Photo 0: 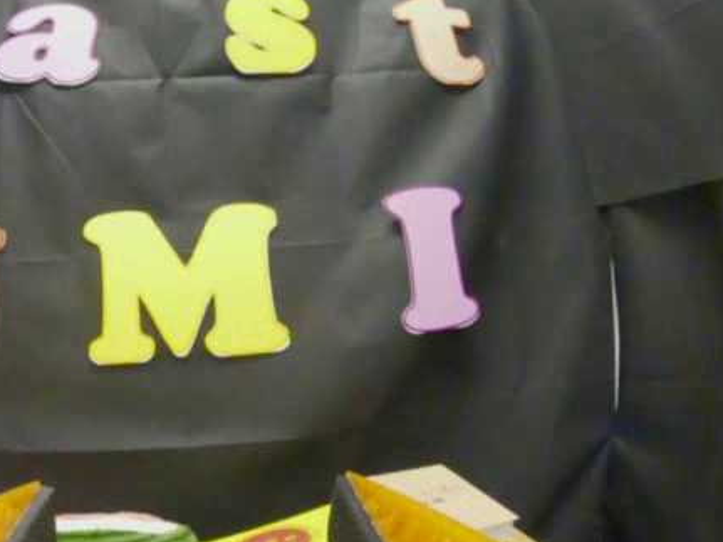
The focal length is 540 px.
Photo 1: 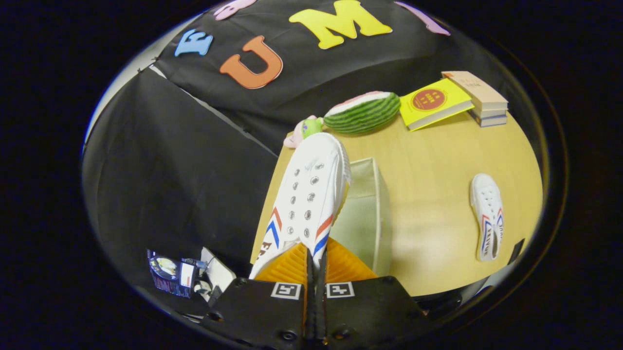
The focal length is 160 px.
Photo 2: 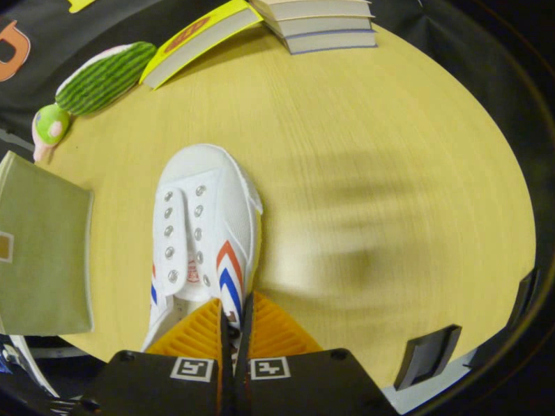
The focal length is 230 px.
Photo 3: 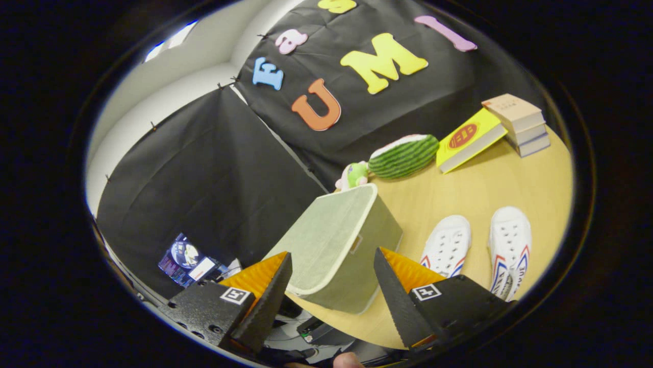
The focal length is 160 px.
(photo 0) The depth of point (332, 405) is 94.4 cm.
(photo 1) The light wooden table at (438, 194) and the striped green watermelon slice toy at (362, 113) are 36.3 cm apart.
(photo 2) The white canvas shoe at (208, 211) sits 14.2 cm from the camera.
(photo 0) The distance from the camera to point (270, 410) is 91.0 cm.
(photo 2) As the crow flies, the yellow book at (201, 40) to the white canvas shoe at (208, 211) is 35.6 cm.
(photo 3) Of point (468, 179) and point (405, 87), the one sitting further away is point (405, 87).
